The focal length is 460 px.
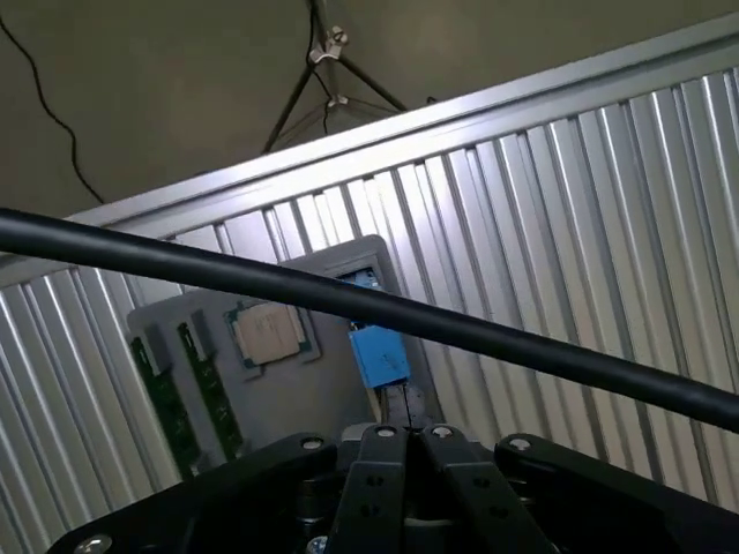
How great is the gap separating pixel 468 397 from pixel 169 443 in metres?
0.229

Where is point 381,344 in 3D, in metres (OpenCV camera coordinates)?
(0.005, 0.026, 0.191)

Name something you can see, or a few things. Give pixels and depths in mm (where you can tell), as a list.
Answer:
- disk [375, 352]: 191 mm
- black cable [554, 358]

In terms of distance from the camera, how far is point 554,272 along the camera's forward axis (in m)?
0.354

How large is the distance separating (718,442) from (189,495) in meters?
0.437

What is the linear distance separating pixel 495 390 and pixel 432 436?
0.268 m

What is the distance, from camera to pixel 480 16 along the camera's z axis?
115.5 cm

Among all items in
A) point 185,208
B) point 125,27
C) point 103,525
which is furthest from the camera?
point 125,27

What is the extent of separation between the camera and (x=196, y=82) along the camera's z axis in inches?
45.19

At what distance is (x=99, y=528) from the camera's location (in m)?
0.075

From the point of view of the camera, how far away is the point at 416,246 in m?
0.350

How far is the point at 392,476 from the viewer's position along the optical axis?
0.090m

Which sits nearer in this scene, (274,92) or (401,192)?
(401,192)

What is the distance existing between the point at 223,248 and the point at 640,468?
380 millimetres

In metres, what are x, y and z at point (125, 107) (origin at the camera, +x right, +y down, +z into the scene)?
(-0.624, -0.446, 1.151)

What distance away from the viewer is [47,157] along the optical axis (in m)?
1.161

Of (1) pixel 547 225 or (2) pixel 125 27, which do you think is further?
(2) pixel 125 27

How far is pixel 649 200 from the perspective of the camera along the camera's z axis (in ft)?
1.150
